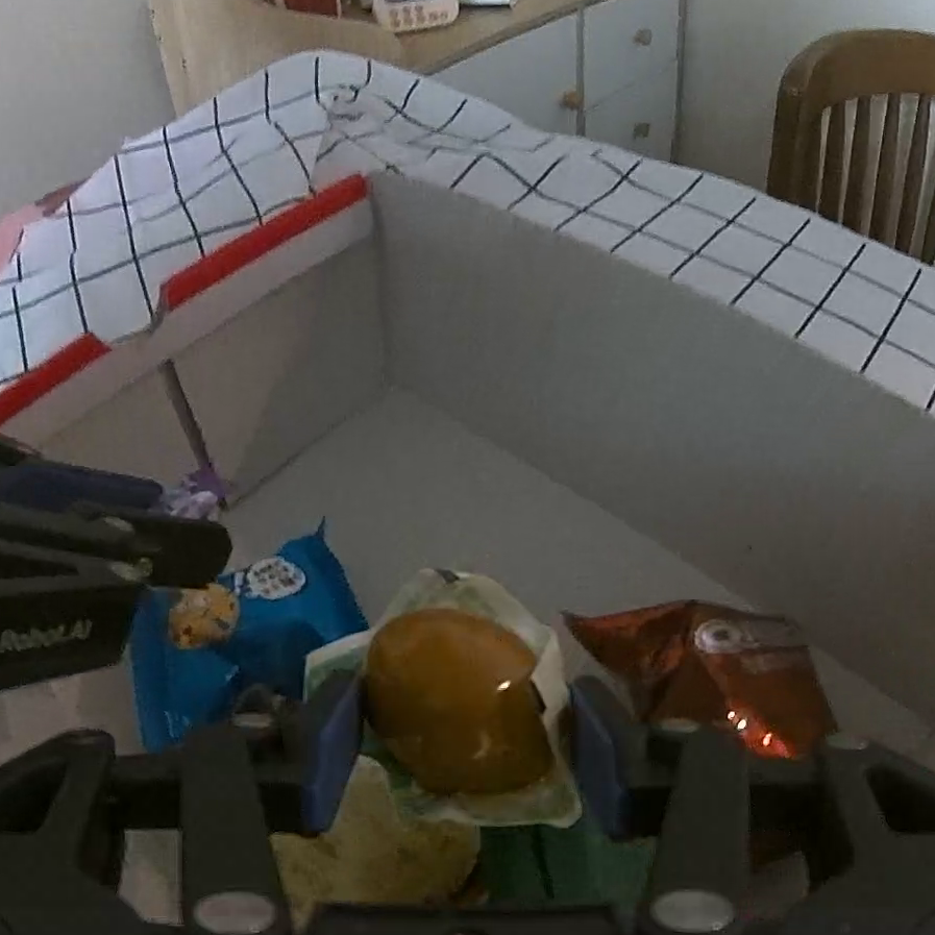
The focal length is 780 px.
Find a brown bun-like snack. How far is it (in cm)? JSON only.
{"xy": [452, 699], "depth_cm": 12.9}
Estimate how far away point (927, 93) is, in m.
0.69
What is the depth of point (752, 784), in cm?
8.5
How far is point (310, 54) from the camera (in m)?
0.47
